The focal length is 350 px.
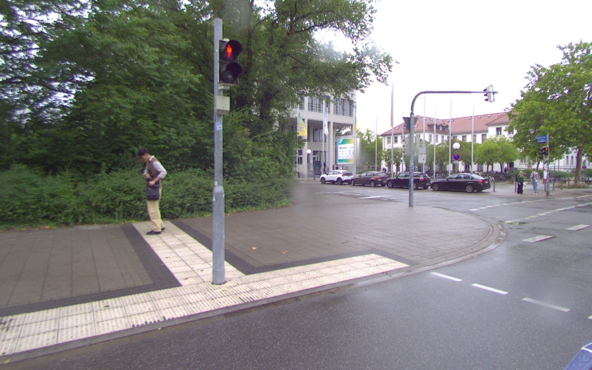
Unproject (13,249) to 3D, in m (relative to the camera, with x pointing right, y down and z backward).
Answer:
(-4.93, 1.08, -6.40)

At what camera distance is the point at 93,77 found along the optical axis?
10.1 meters

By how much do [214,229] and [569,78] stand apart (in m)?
31.1

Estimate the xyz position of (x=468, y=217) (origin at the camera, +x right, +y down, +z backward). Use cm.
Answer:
(590, 106, -1196)

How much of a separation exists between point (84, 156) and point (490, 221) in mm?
11938

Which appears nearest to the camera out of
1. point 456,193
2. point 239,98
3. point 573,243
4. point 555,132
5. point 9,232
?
point 573,243

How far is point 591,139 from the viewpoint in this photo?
25874 mm

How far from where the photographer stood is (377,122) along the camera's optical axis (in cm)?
5720

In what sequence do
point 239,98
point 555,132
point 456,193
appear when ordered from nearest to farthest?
1. point 239,98
2. point 456,193
3. point 555,132

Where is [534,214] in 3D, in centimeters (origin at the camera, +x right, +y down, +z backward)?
(860, 101, -1249)

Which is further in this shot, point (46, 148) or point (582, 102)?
point (582, 102)

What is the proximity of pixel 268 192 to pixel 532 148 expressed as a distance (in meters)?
25.3

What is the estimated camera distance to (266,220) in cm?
999

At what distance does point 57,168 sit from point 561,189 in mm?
31079

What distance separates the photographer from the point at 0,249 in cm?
637

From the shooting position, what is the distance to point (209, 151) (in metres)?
11.9

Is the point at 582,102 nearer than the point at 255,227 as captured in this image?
No

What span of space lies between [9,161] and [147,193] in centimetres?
419

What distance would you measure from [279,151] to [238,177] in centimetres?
493

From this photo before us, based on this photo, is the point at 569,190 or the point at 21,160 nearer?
the point at 21,160

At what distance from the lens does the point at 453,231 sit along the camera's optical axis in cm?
894

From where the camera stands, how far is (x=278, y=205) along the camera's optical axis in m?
13.3

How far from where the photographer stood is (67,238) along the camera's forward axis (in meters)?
7.39
